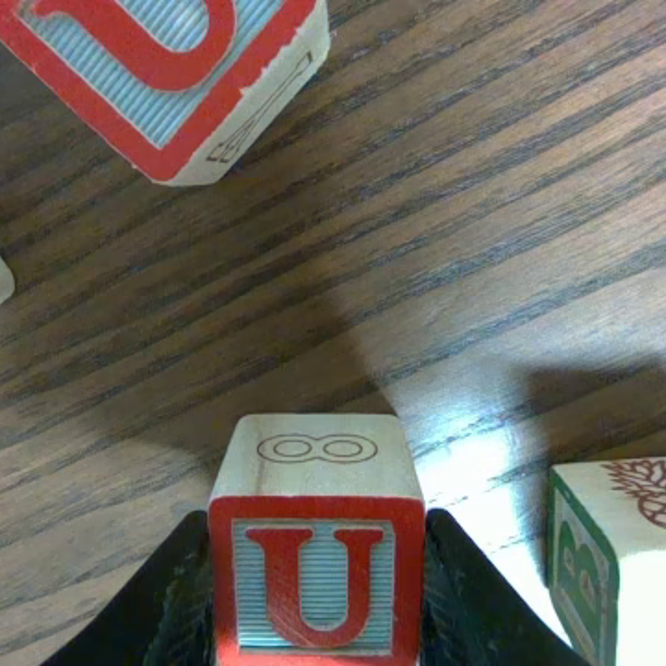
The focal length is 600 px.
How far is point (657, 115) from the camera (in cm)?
9.6
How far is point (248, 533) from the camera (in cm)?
8.3
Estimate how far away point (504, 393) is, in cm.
10.8
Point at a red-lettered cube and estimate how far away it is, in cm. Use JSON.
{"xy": [315, 498], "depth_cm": 8.1}
